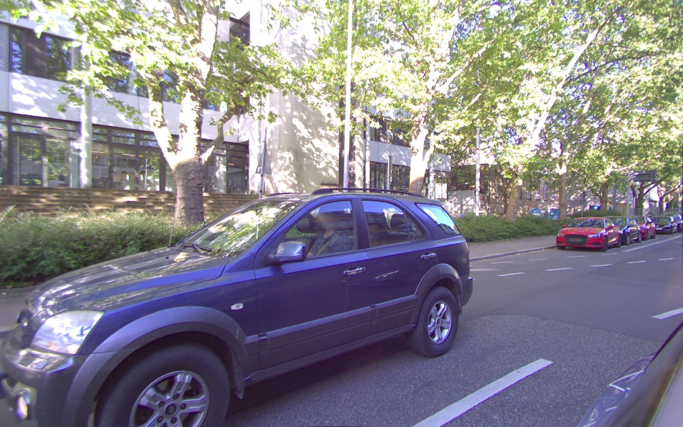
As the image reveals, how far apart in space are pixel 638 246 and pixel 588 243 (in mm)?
3385

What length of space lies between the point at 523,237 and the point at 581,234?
3.81 meters

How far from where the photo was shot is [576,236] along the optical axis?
1491 cm

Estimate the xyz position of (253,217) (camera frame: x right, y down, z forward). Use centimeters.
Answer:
(-73, 7, 308)

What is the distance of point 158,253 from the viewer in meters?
2.76

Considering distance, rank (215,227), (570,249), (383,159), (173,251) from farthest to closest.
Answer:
(383,159) > (570,249) > (215,227) > (173,251)

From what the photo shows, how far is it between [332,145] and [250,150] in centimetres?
478

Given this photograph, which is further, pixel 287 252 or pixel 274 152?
pixel 274 152

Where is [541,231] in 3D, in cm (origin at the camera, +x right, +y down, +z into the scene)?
(1184, 120, 2047)

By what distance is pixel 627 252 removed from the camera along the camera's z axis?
539 inches

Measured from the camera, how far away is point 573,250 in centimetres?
1440

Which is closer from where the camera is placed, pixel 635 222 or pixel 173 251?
pixel 173 251

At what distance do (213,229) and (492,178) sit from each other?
44.8 m

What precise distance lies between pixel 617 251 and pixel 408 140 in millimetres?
9201

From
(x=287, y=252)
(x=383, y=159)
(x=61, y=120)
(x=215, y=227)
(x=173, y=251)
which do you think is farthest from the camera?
(x=383, y=159)

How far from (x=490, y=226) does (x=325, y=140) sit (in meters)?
9.95

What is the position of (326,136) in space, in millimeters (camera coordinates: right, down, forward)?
(-634, -4081, 20450)

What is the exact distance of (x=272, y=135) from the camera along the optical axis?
19.2 meters

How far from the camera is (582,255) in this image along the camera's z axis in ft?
41.9

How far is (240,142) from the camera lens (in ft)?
73.3

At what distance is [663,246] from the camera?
15.9 metres

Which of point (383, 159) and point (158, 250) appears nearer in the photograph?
point (158, 250)

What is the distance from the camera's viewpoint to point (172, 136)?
347 inches
